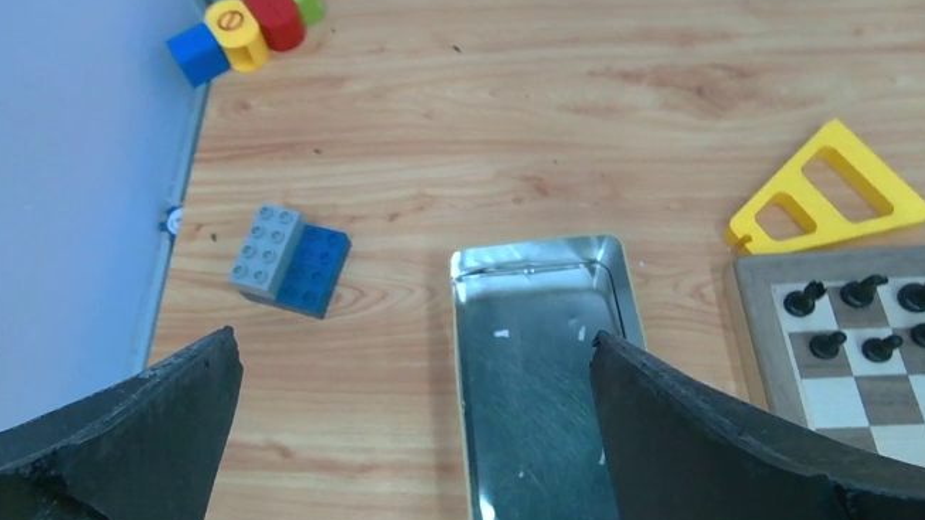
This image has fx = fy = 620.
**Question:** The board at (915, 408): nearer than 70 centimetres to the end effector's fingertips?
**Answer:** Yep

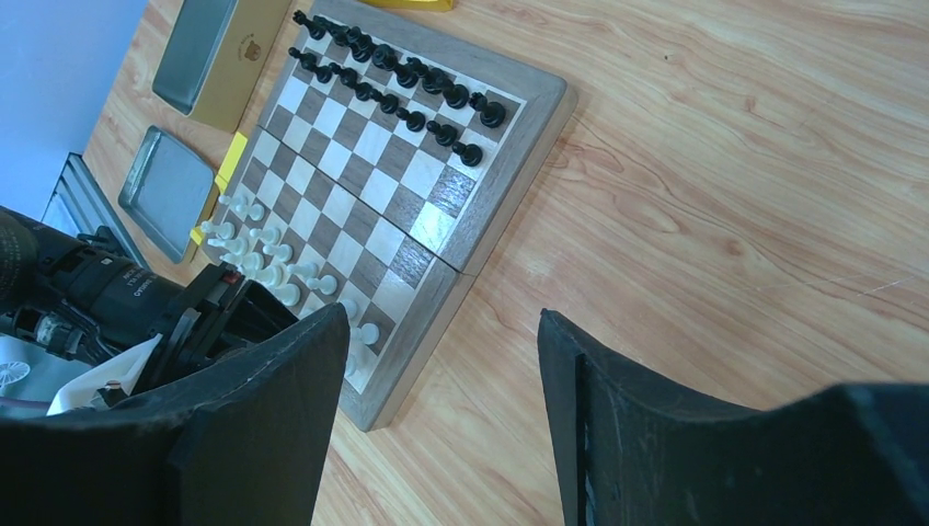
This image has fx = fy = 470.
**Question:** The small white pawn at (366, 333): nearer than 33 centimetres to the end effector's fingertips?
**Answer:** Yep

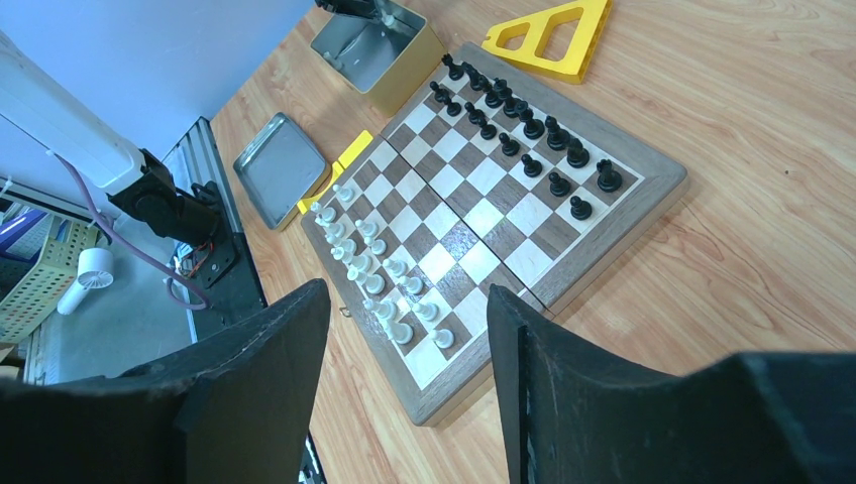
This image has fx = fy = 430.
**Question:** The board at (450, 199): nearer than 65 centimetres to the end effector's fingertips?
**Answer:** Yep

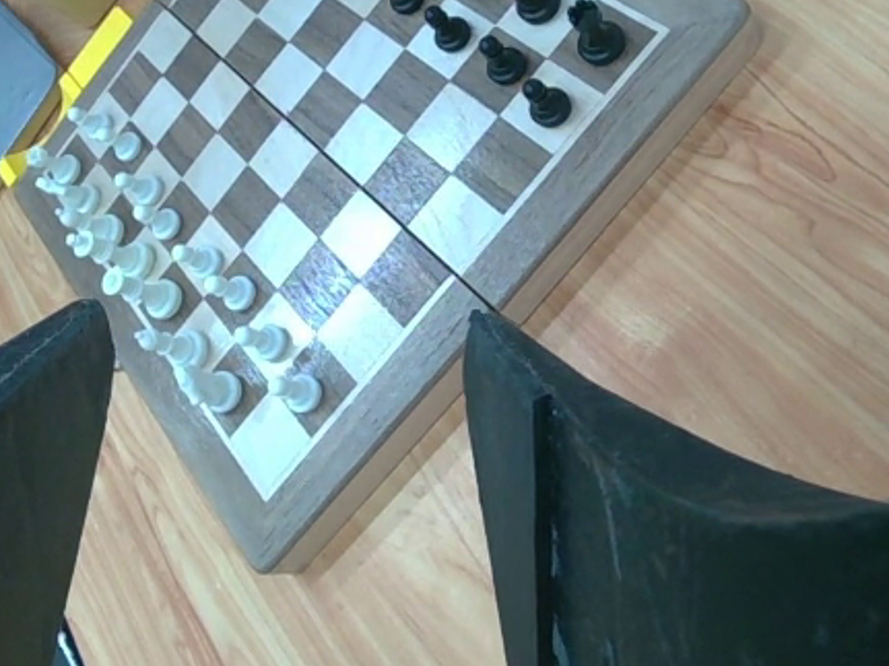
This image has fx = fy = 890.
**Question:** The board at (355, 163): nearer than 46 centimetres to the end effector's fingertips?
**Answer:** Yep

